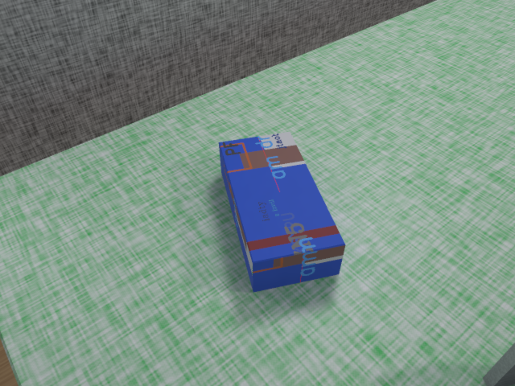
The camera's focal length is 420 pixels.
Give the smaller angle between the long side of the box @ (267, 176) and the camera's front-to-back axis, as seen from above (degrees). 13
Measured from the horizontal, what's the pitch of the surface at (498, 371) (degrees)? 90
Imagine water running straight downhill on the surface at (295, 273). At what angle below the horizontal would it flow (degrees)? 90
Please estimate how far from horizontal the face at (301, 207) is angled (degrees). 0
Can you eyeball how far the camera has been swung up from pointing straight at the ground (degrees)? 45
